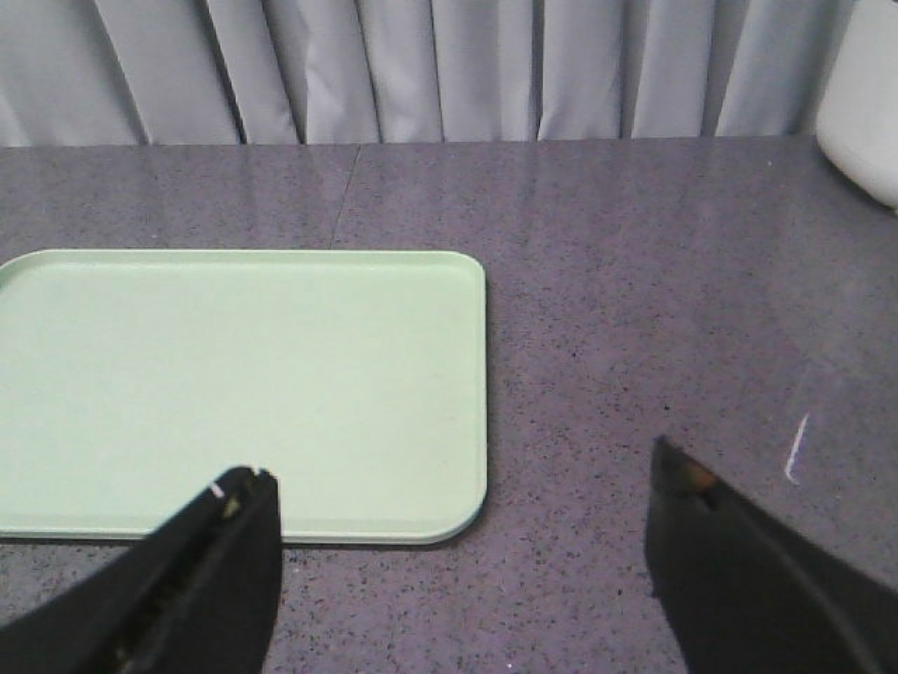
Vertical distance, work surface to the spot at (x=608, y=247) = 0 millimeters
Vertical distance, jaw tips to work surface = 205 millimeters
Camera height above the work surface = 301 millimeters
